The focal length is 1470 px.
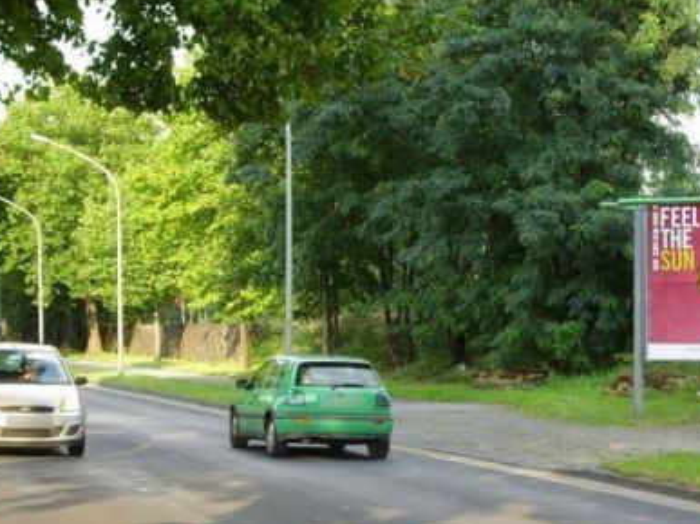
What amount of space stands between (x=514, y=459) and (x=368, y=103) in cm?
2210

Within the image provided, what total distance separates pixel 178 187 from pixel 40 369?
40.8 m

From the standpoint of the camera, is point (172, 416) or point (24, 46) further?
point (172, 416)

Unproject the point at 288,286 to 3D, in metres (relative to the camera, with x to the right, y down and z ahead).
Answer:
(-1.51, 0.61, 36.26)

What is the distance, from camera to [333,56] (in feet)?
42.8

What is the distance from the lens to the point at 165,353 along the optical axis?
77037 millimetres

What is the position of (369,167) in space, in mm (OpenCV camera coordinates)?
(593, -2790, 43469)

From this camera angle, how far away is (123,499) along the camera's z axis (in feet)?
49.6

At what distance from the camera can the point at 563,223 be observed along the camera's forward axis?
3624 cm

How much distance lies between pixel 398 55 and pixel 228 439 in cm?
1197

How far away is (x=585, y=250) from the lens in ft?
120

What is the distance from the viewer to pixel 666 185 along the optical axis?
123 feet

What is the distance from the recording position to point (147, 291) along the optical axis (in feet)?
242

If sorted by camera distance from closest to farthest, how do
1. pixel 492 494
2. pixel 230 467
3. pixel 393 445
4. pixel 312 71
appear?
pixel 312 71, pixel 492 494, pixel 230 467, pixel 393 445

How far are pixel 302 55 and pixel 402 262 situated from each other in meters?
28.0

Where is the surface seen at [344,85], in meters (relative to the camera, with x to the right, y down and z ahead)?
(-0.05, -1.62, 13.62)

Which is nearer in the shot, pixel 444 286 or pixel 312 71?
pixel 312 71

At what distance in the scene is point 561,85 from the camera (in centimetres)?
3817

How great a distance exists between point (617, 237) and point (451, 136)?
16.8 feet

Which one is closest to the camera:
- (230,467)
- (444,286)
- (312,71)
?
(312,71)

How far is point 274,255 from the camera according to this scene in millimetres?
44633

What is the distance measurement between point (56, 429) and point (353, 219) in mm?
25422

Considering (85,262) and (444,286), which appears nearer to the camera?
(444,286)
